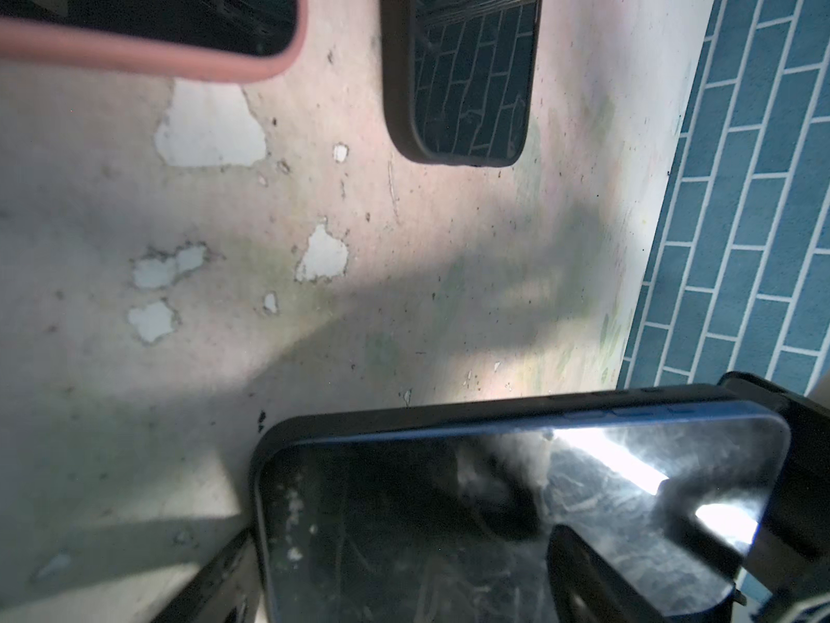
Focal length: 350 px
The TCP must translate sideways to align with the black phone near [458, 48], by 1.8 cm to the right.
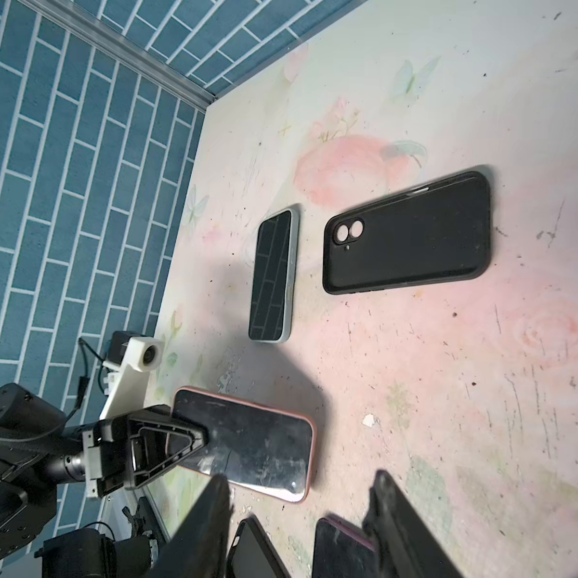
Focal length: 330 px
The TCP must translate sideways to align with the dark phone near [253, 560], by 4.1 cm to the left.
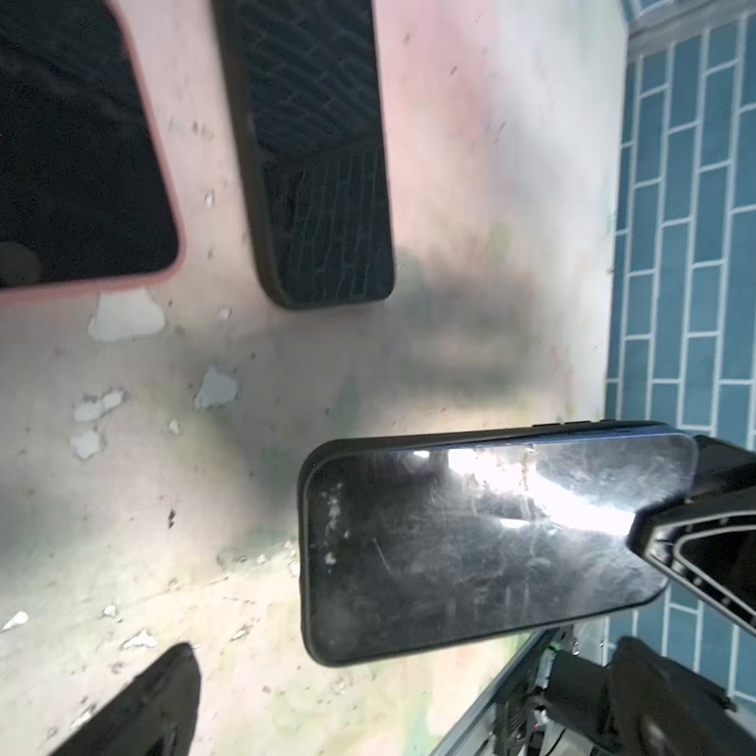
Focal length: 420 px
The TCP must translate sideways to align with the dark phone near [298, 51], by 3.6 cm to the left.
